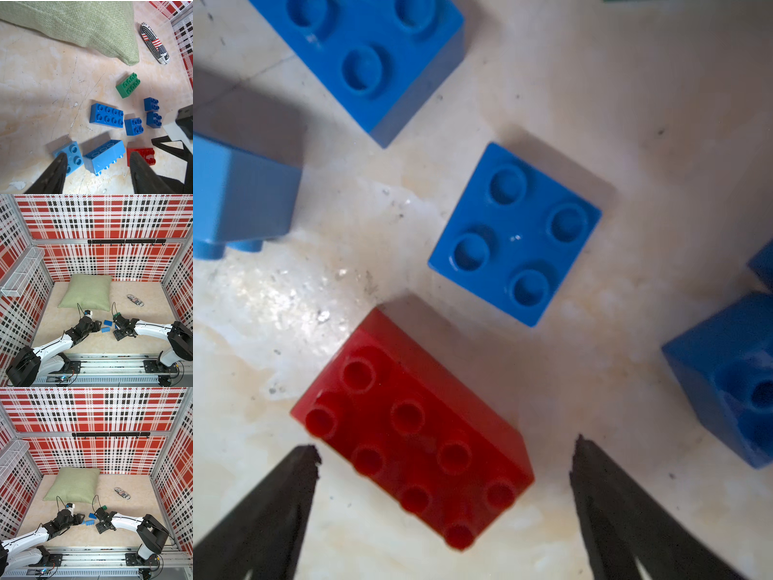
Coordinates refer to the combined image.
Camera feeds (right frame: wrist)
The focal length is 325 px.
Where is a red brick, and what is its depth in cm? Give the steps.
Location: (412, 447)
Opposite edges: (332, 360), (503, 512)
Size in pixels = sqrt((503 - 332)**2 + (512 - 360)**2) = 229 px
Actual size ~ 5.8 cm
Depth = focal length * actual size / size in pixels = 325 * 5.8 / 229 = 8.2 cm
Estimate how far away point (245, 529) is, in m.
0.07
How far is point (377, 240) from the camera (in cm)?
10.0
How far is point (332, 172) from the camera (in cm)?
9.7
